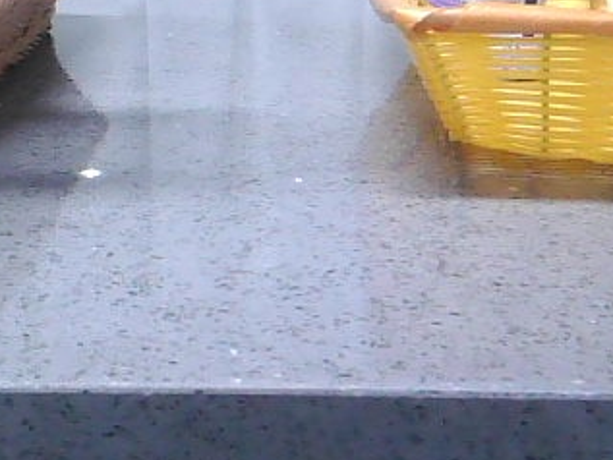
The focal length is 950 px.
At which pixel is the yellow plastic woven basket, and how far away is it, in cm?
(579, 82), 34.7 cm
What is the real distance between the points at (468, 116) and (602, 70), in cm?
5.0
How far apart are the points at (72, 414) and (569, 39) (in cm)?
21.4
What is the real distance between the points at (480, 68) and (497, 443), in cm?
15.1
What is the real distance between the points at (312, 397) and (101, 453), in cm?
6.0
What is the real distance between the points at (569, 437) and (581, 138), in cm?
15.1
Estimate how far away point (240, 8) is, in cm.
85.5
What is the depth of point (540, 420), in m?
0.252
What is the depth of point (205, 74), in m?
0.860
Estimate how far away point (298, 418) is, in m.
0.254
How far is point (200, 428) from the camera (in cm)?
25.5
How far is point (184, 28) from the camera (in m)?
0.849
